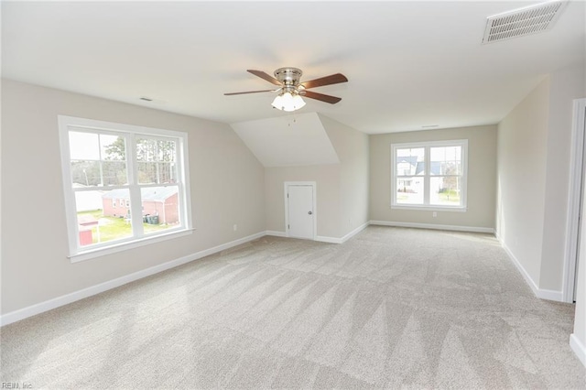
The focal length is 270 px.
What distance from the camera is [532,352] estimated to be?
2.17 m

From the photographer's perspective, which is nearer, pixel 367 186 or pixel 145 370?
pixel 145 370

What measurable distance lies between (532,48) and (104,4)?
3.21 metres

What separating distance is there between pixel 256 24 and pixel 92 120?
109 inches

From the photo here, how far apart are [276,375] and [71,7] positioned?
280 cm

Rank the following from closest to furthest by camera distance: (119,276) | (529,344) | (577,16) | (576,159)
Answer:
(577,16) → (529,344) → (576,159) → (119,276)

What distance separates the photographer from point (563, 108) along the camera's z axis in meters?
2.84

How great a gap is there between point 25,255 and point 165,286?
1489 millimetres

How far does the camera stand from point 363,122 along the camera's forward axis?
5.39 metres

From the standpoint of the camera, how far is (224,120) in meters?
4.95

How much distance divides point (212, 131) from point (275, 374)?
4162 mm

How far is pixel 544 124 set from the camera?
120 inches

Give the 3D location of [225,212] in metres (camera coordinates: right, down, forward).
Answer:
(-1.35, 0.36, 5.36)

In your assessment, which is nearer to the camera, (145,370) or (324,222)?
(145,370)

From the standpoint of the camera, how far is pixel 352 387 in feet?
6.17

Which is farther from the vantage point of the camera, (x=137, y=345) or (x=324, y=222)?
(x=324, y=222)

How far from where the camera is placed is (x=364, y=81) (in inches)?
116

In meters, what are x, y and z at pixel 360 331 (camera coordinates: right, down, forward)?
(0.63, 1.29, 2.52)

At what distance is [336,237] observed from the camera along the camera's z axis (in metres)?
5.63

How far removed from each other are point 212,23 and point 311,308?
279cm

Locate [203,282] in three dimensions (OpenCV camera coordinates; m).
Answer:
(-1.25, 1.22, 3.72)

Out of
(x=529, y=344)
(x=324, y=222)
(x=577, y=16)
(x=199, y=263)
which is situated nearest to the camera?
(x=577, y=16)

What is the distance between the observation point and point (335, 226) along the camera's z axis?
18.5 ft
